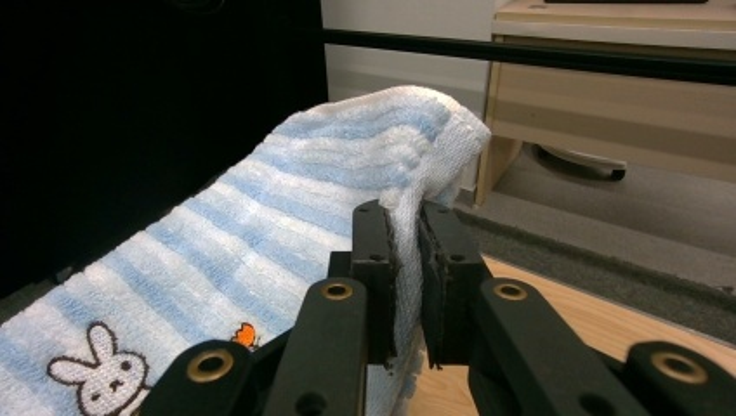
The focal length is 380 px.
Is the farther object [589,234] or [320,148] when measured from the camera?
[589,234]

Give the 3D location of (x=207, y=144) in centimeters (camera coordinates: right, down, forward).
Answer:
(-64.0, -25.2, 150.7)

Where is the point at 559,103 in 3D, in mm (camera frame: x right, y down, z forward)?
(618, -336, 1206)

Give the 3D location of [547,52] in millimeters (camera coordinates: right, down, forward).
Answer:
(427, -367, 889)

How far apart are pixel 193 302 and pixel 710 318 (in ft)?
4.799

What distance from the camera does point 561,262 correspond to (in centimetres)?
129.5

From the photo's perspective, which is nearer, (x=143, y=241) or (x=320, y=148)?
(x=143, y=241)

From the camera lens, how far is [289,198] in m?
0.152

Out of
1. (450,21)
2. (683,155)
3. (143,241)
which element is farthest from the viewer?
(450,21)

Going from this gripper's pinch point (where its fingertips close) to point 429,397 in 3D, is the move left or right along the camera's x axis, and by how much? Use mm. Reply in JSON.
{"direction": "right", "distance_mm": 47}

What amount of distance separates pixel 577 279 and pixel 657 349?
135.4cm

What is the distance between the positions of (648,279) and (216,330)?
1463 millimetres

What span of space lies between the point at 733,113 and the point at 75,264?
202.0 centimetres

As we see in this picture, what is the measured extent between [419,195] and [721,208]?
1.883 metres

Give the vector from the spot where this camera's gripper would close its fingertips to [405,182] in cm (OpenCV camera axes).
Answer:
(0.3, -1.4, 0.4)

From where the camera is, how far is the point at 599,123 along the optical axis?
1.172 meters

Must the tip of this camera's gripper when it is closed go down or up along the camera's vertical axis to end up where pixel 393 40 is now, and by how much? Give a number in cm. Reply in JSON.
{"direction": "up", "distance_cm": 48.7}

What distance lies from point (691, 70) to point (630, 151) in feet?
1.511

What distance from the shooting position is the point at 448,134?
127 mm

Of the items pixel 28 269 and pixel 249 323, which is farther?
pixel 28 269

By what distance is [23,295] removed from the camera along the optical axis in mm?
1213

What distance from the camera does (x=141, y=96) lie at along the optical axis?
1224 mm

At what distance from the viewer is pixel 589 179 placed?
1.657 m

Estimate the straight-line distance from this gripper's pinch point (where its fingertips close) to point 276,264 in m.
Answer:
0.043

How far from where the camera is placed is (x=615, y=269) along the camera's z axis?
124.6 centimetres

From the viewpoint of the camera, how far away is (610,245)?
1317 mm

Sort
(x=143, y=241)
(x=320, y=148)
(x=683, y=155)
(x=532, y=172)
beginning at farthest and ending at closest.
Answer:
(x=532, y=172)
(x=683, y=155)
(x=320, y=148)
(x=143, y=241)
